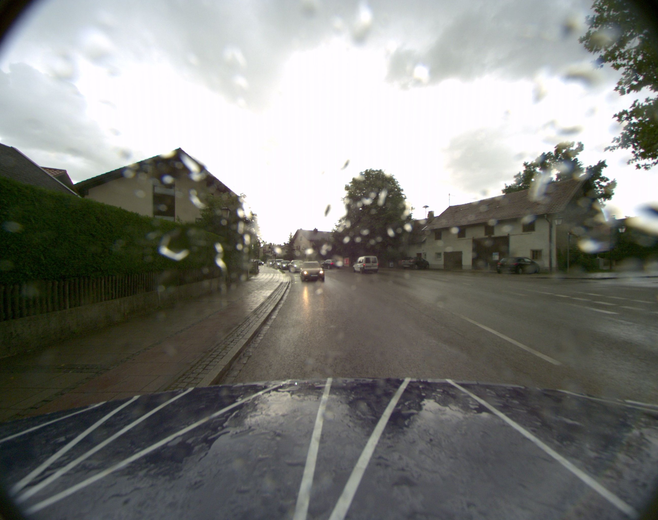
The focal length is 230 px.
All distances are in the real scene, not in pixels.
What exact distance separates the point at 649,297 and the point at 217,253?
1714cm

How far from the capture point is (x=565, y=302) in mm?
7887

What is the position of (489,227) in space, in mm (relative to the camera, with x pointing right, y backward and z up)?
(17164, -24919, 3809)

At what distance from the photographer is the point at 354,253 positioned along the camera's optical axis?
3928 cm

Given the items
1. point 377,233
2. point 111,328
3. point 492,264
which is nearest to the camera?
point 111,328

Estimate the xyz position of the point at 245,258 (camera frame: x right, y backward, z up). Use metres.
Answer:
(-6.38, -17.40, 0.30)

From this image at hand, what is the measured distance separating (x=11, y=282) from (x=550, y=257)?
29.6 meters

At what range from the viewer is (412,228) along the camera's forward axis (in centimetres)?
3782

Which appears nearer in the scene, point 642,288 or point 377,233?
point 642,288

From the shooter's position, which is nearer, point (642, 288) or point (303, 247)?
point (642, 288)

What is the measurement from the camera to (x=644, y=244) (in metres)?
30.1

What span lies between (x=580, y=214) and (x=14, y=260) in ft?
118

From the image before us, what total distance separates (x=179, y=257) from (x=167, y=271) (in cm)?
79

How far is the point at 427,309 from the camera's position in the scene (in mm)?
7366

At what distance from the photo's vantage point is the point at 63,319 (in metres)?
4.16

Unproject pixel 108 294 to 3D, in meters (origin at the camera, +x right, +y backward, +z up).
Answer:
(-4.93, -5.13, -0.71)

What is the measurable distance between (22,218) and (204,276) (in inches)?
260

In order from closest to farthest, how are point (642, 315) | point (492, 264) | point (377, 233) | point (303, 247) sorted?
point (642, 315) → point (492, 264) → point (377, 233) → point (303, 247)

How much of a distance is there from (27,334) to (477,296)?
12.2 meters

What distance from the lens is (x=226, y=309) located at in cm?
733

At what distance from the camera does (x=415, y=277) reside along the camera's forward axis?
18.6m

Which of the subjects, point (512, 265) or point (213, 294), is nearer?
point (213, 294)

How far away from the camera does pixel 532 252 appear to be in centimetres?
2172
